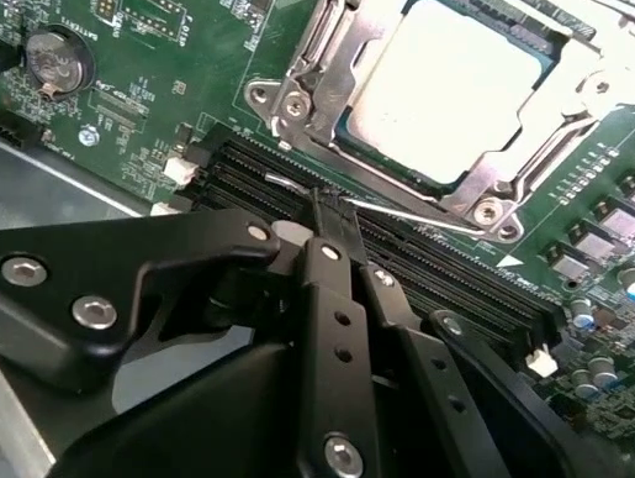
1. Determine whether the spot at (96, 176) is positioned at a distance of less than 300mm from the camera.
Yes
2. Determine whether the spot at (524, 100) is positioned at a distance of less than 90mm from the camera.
No
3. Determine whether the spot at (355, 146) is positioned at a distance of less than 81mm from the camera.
No
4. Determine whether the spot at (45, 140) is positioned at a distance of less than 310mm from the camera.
Yes
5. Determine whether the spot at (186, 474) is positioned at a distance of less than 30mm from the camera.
No
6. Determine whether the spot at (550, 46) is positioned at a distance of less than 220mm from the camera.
Yes
